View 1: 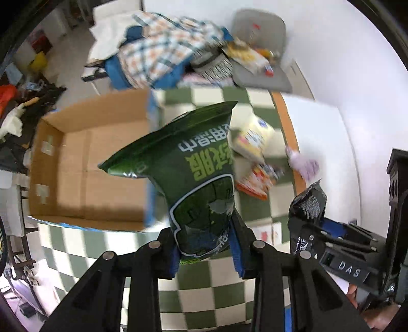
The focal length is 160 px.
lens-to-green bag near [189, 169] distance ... 7.9 cm
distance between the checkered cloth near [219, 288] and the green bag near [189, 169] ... 38.5 cm
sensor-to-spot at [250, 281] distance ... 33.1 cm
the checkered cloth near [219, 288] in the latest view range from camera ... 32.1 cm
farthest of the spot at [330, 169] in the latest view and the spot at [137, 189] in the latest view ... the spot at [330, 169] in the latest view
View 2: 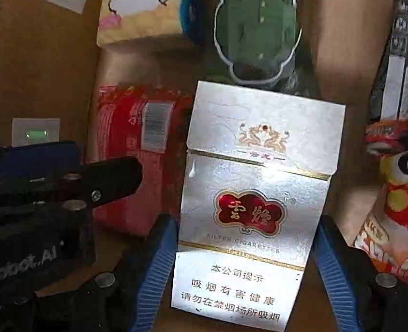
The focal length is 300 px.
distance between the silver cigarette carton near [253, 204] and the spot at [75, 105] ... 18.1 cm
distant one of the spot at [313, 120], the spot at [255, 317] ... the spot at [255, 317]
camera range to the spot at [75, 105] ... 22.8 cm
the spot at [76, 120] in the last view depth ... 23.2 cm
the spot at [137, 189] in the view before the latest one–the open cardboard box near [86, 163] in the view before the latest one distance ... 17.0 cm
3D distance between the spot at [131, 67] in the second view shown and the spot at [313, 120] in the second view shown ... 16.6 cm
